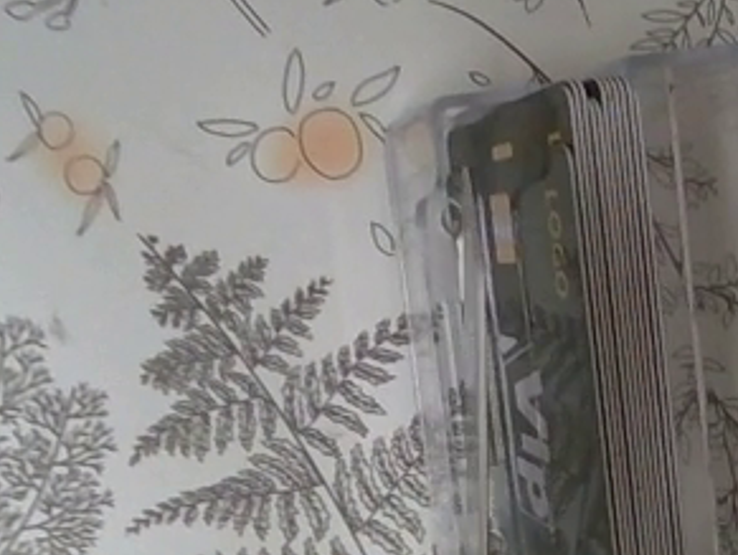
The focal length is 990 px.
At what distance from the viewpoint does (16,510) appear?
18.2 cm

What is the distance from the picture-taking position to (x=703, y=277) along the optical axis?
0.185m

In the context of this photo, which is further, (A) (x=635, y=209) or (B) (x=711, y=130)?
(B) (x=711, y=130)

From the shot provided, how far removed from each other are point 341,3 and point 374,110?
2.0cm

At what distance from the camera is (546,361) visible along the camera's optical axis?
14.3 cm

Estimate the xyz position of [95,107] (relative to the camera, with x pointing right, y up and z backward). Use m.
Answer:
(-0.048, 0.030, -0.180)

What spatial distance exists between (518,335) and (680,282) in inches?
1.97

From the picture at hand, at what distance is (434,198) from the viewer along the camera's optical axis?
0.182 meters

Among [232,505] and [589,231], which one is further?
[232,505]

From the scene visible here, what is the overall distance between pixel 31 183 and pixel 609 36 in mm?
108

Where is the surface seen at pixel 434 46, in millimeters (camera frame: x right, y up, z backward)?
(12, 42, -182)

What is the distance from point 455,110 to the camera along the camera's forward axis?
182mm

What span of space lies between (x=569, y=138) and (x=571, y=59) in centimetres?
5.9

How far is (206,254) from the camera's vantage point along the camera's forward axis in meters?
0.182

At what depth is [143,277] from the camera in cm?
18.1

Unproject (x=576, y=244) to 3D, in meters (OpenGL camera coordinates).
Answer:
(0.028, 0.004, -0.129)

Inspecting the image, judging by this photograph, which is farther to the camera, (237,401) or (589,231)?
(237,401)

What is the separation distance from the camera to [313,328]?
0.183m

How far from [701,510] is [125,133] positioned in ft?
0.423

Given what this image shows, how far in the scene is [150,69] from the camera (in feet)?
0.591

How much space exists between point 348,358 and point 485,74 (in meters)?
0.058
